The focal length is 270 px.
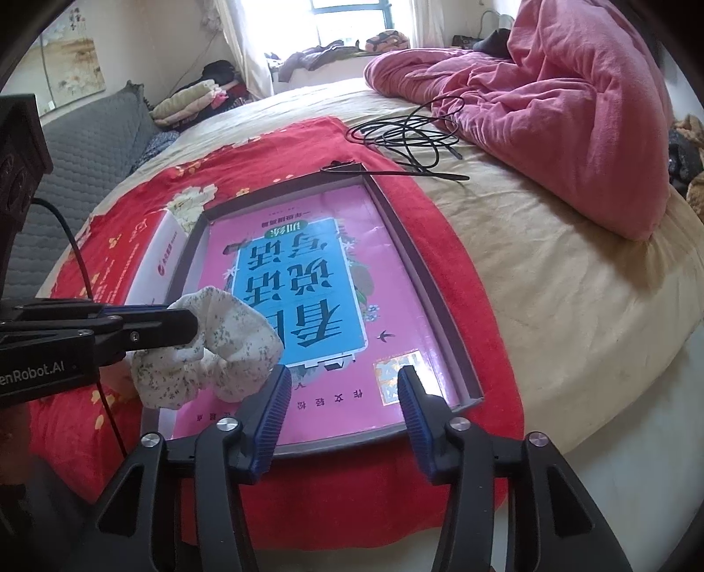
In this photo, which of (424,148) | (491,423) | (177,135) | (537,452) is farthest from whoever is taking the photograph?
(177,135)

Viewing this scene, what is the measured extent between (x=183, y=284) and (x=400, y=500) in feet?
0.901

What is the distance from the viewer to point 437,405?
86 mm

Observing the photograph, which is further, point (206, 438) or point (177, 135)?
point (177, 135)

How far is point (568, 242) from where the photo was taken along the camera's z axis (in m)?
0.223

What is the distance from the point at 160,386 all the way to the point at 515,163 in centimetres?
46.6

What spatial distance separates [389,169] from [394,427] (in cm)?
32.7

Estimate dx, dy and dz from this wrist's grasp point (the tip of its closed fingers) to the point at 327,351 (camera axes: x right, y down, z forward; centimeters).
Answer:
(-1.5, 0.0, 6.3)

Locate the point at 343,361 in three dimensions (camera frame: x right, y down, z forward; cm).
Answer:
(-0.2, 4.1, 18.6)

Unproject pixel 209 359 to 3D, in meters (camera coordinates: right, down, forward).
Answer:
(-0.083, 0.035, 0.146)

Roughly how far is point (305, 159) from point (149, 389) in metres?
0.445

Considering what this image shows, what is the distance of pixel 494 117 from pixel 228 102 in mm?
1929

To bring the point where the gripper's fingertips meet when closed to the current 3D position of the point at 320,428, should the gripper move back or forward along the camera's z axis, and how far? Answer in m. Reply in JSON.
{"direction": "forward", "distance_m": 0.029}

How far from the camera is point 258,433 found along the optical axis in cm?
7.4

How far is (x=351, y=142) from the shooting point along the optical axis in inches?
18.57

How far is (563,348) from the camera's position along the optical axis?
0.162m

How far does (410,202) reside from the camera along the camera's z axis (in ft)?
0.883

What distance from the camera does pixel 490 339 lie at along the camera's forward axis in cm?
17.0

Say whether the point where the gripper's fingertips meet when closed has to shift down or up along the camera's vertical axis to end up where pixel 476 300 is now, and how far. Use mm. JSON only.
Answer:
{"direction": "up", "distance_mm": 37}

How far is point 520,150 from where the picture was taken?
0.895ft

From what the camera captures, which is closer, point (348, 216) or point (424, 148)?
point (348, 216)

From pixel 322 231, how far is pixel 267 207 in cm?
10.2

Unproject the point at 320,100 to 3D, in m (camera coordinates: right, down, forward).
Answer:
(-0.105, -0.823, 0.888)

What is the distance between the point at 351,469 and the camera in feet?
0.460

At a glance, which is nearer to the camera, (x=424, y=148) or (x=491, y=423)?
(x=491, y=423)

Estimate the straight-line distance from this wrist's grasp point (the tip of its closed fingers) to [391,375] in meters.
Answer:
0.054

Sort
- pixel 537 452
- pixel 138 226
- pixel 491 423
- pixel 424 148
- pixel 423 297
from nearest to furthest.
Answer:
1. pixel 537 452
2. pixel 491 423
3. pixel 423 297
4. pixel 138 226
5. pixel 424 148
